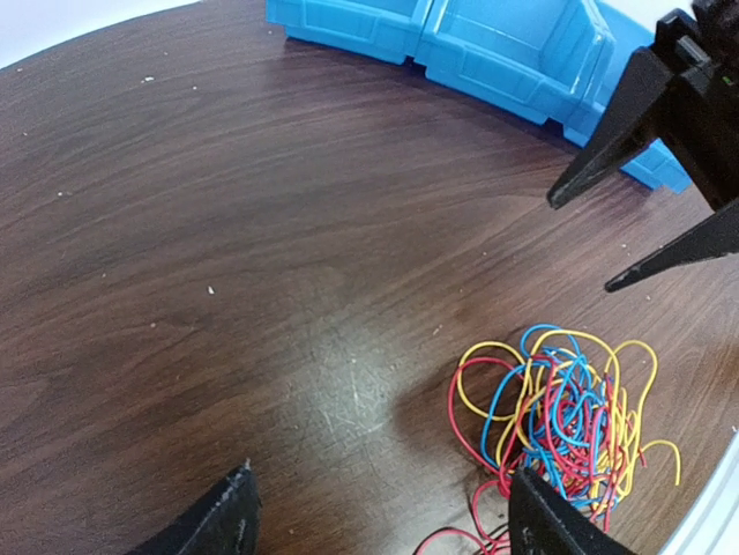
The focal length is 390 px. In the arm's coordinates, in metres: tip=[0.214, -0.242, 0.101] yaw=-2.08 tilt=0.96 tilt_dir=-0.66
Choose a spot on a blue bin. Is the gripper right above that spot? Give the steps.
Blue bin: at (381, 29)
Going straight down, the gripper lands at: (344, 490)
Offset right in the image ≈ 0.005 m
Offset up in the image ≈ 0.345 m
Image right, in the arm's axes = (cos(yaw), sin(yaw)) = (cos(-2.08), sin(-2.08)) = (-0.487, -0.873)
Image up, in the arm's axes = (-sin(yaw), cos(yaw)) = (0.873, -0.487)
Move = offset right · image right + offset up · image up = 0.005 · (-0.487, -0.873) + 0.345 · (0.873, -0.487) = (0.299, -0.172) m
Goal = tip + move = (0.214, -0.242) + (0.299, -0.172) = (0.513, -0.414) m
Length of the move = √(0.299² + (-0.172)²) = 0.345 m
Lined up (within 0.02 m)? 0.345 ≥ 0.02, so no
